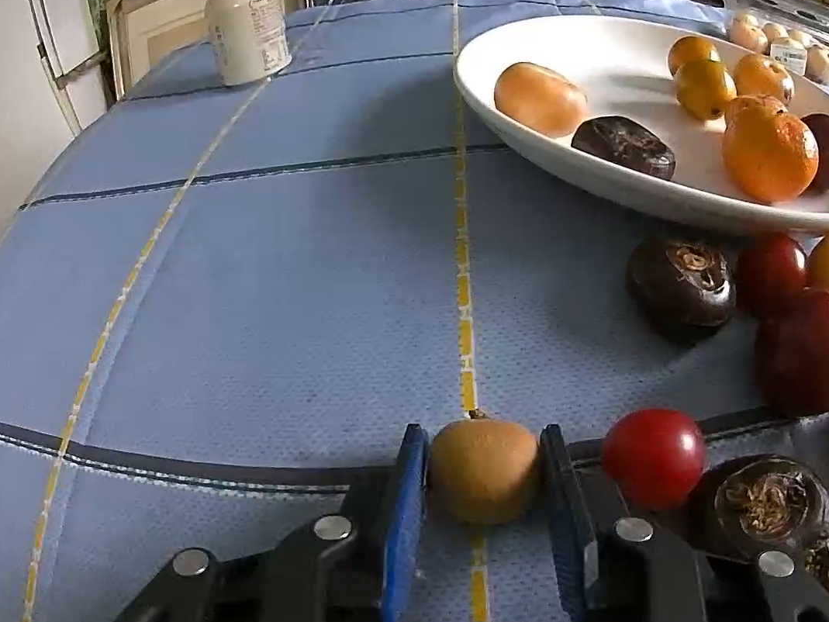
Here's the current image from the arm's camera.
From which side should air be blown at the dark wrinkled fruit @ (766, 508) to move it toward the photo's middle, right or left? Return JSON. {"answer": "right"}
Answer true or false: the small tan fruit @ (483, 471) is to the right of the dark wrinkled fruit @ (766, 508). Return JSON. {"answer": "false"}
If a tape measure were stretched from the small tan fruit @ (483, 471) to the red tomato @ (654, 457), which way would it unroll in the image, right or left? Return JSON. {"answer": "right"}
